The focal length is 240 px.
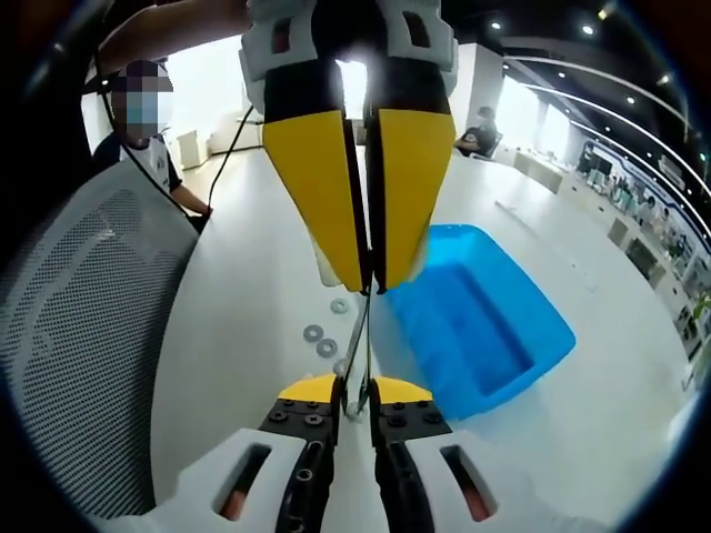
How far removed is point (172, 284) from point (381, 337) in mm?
243

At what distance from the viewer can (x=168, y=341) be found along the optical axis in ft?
0.50

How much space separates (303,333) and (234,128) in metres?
4.45

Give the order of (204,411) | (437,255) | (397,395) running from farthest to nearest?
(437,255) > (204,411) > (397,395)

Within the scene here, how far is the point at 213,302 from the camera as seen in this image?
193 millimetres

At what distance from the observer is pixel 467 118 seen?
2.84 meters

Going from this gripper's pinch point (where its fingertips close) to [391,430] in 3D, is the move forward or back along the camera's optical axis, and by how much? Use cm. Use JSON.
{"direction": "back", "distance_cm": 6.3}

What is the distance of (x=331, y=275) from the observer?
0.06 m

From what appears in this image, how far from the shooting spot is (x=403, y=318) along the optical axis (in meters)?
0.18

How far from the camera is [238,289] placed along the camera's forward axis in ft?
0.68

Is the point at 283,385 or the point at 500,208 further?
the point at 500,208

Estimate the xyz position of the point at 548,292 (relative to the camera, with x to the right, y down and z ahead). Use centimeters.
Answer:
(25.4, 2.8, 23.7)

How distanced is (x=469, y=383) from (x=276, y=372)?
12.8 centimetres

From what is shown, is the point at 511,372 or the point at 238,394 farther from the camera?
the point at 511,372

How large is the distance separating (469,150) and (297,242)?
2.32m

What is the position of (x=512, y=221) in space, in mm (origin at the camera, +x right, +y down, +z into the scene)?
(307, -100, 386)

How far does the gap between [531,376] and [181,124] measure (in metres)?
4.86

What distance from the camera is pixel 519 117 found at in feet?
8.52

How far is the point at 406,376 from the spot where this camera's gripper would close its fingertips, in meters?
0.05

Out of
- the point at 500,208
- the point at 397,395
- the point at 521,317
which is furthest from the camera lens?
the point at 500,208

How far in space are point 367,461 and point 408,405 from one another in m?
0.07

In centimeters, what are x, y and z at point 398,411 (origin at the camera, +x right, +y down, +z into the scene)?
(1.4, 5.0, 7.3)

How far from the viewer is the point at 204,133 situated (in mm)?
2928

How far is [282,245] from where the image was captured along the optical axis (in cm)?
26.6

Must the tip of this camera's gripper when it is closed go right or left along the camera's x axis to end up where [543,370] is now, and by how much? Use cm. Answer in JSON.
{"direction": "right", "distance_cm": 11.4}

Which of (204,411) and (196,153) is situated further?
(196,153)

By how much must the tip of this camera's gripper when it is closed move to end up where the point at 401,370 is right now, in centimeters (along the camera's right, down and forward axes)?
(2.8, 1.2, 3.6)
